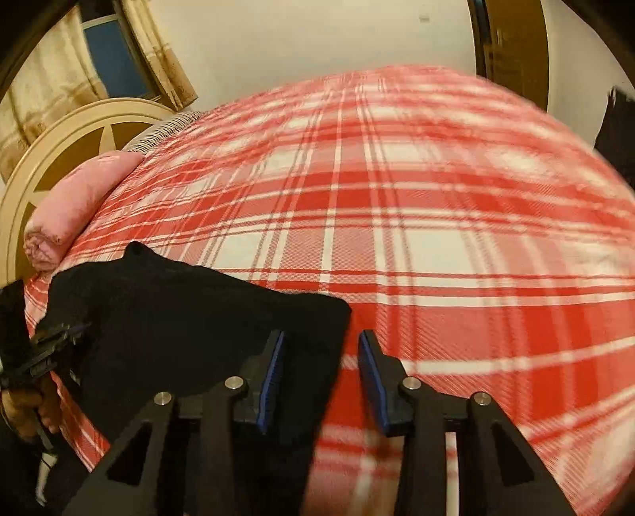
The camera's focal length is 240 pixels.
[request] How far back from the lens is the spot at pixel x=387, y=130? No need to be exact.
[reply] It's roughly 0.30 m from the lens.
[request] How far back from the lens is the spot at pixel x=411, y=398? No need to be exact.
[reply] It's roughly 0.07 m from the lens.
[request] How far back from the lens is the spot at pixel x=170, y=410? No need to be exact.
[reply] It's roughly 0.06 m from the lens.
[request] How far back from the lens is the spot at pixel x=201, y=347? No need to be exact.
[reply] It's roughly 0.14 m from the lens.
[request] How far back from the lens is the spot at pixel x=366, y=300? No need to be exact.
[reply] It's roughly 0.15 m from the lens.
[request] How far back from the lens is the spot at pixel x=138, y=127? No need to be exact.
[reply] It's roughly 1.02 m from the lens.
